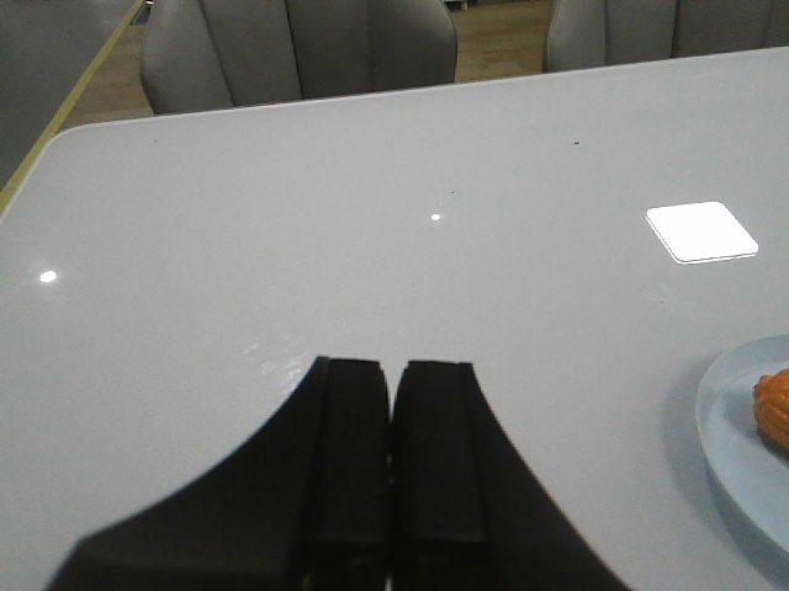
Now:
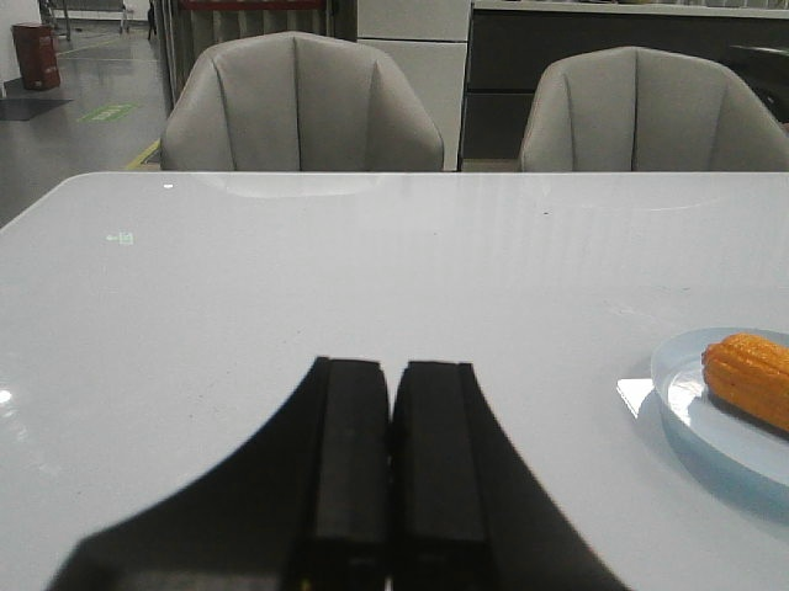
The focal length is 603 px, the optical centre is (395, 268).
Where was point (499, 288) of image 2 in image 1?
[527, 273]
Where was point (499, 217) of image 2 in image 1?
[523, 154]
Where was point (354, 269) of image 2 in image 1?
[367, 255]
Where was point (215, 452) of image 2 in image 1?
hidden
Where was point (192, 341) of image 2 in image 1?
[206, 385]
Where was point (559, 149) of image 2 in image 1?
[589, 28]
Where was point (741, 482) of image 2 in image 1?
[787, 560]
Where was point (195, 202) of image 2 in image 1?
[187, 162]
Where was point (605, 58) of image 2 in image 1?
out of view
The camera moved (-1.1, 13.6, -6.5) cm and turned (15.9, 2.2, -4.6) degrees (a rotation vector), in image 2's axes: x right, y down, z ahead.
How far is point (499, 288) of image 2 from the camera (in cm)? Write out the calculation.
Match in image 1: (527, 273)
Lens distortion: small
Without the rotation = (527, 273) rotated by (-15.9, -2.2, 4.6) degrees = (500, 455)
Parallax in y = 455 - 288 = 167 px
Pixels from centre = 455 - 268 = 187 px
Depth = (focal length * move down - pixels from centre * move ahead) / parallax = (603 * 13.6 - 187 * (-6.5)) / 167 = (8200.8 - (-1215.5)) / 167 = 9416.3 / 167 = 56.4 cm
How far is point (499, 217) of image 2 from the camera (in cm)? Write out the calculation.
Match in image 1: (523, 154)
Lens distortion: small
Without the rotation = (523, 154) rotated by (-15.9, -2.2, 4.6) degrees = (499, 332)
Parallax in y = 332 - 217 = 115 px
Pixels from centre = 332 - 268 = 64 px
Depth = (focal length * move down - pixels from centre * move ahead) / parallax = (603 * 13.6 - 64 * (-6.5)) / 115 = (8200.8 - (-416)) / 115 = 8616.8 / 115 = 74.9 cm
